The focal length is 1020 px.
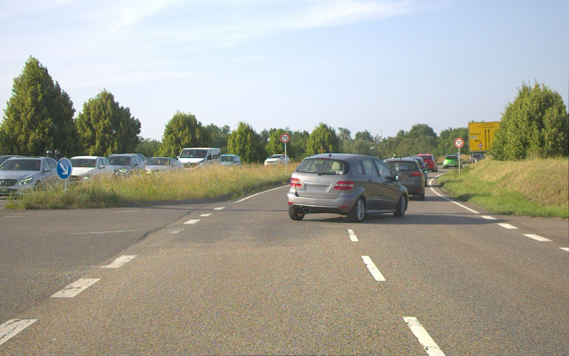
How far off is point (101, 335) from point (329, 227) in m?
13.6

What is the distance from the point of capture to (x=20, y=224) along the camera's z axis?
21738 mm

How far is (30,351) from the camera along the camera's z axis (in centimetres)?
788

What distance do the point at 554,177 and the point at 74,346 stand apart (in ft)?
93.4

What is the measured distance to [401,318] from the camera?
9629mm

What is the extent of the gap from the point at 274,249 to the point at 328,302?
6.06m

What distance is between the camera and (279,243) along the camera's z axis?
17.6 meters

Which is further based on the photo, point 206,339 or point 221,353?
point 206,339

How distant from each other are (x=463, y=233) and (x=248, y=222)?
528 cm

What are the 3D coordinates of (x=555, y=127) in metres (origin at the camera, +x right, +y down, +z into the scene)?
(16.22, -2.80, 60.44)

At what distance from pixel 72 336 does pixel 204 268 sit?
511 centimetres

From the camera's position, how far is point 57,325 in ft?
29.9

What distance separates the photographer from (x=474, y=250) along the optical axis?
16940 mm

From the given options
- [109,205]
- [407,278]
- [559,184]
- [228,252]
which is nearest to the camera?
[407,278]

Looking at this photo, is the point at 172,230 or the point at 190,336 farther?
the point at 172,230

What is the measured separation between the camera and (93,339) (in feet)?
27.6

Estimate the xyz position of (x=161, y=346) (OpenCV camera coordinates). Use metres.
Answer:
(-0.98, 1.38, 8.21)

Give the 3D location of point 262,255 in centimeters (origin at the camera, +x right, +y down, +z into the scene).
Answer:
(-31, 123, 1556)

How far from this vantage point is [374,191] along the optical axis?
23826mm

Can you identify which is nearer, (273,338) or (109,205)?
(273,338)

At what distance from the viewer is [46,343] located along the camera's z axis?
8.20 meters

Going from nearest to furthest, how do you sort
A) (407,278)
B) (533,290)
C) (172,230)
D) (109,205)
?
(533,290), (407,278), (172,230), (109,205)

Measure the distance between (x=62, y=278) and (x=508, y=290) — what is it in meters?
5.34
